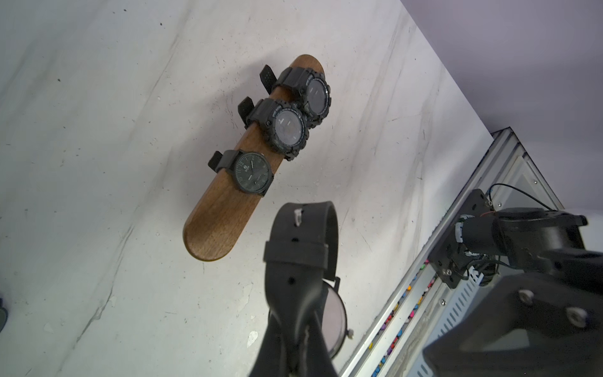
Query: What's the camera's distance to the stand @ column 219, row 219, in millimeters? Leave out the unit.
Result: 204
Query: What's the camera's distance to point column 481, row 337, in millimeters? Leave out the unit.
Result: 110
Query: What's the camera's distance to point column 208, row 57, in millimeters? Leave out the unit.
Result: 310
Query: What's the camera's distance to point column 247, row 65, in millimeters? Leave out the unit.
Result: 329
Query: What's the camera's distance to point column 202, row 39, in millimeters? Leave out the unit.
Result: 311
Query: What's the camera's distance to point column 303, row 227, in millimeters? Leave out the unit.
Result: 83
